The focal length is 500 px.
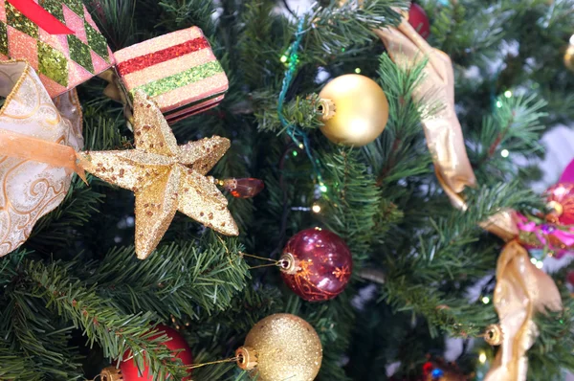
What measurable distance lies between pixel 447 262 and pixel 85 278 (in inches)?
15.0

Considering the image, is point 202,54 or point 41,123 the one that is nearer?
point 41,123

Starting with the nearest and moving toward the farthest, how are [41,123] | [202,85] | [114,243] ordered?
1. [41,123]
2. [202,85]
3. [114,243]

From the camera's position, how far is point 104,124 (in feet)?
1.41

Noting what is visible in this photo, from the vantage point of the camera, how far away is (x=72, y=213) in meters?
0.44

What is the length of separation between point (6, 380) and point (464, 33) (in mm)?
656

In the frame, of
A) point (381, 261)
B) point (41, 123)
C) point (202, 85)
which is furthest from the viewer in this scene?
point (381, 261)

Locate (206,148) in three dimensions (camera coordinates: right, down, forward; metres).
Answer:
(-0.07, -0.04, 0.42)

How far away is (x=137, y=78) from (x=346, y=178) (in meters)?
0.23

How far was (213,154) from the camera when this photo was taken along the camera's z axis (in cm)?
43

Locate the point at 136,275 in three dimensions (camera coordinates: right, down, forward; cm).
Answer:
(-13, 7, 44)

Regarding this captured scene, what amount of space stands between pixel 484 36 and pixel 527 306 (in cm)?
39

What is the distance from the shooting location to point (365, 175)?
0.52m

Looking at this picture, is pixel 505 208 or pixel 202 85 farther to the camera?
pixel 505 208

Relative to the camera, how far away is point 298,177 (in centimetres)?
60

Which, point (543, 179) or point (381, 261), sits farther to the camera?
point (543, 179)

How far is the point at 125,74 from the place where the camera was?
423 millimetres

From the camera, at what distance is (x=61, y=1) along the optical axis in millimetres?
392

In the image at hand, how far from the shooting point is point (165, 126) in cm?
40

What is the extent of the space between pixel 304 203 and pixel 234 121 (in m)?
0.13

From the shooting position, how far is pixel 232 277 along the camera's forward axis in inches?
16.8

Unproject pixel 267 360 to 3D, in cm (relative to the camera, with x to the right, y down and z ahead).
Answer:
(-2, 16, 47)

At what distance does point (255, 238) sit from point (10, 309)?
29 cm
